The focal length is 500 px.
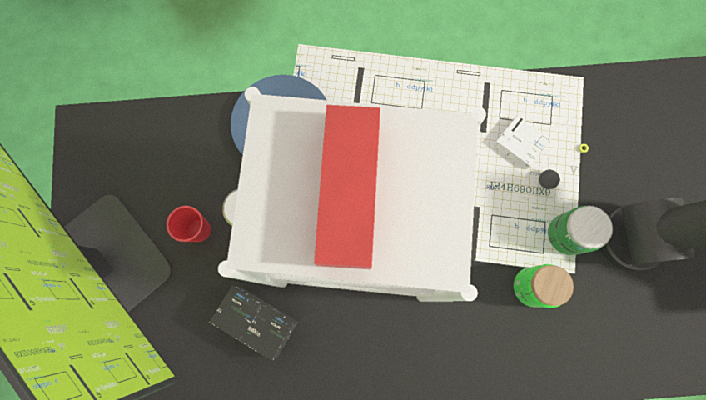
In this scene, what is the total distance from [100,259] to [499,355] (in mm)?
784

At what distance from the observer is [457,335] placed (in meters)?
0.95

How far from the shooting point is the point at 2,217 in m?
0.72

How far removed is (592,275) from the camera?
97.1 centimetres

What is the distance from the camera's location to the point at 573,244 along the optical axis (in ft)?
2.94

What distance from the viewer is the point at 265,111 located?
23.34 inches

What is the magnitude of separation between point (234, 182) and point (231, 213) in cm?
14.3

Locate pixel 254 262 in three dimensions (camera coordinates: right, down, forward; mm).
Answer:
(-110, 70, 557)

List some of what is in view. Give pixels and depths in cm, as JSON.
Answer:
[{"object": "cup", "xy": [187, 225], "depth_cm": 98.7}, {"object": "box", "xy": [253, 322], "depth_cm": 88.5}, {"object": "monitor", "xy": [71, 300], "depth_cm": 71.7}, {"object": "block", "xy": [348, 187], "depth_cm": 52.8}]

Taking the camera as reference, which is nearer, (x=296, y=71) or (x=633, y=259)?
(x=633, y=259)

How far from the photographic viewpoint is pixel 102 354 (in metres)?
0.68

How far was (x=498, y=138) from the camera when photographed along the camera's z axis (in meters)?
1.01

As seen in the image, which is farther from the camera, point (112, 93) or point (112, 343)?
point (112, 93)

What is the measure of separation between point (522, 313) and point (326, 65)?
643mm

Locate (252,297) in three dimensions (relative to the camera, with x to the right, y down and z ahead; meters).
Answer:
(-0.186, 0.180, 0.922)

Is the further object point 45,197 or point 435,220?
point 45,197

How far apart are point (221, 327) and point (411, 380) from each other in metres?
0.37

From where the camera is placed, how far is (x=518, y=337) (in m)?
0.95
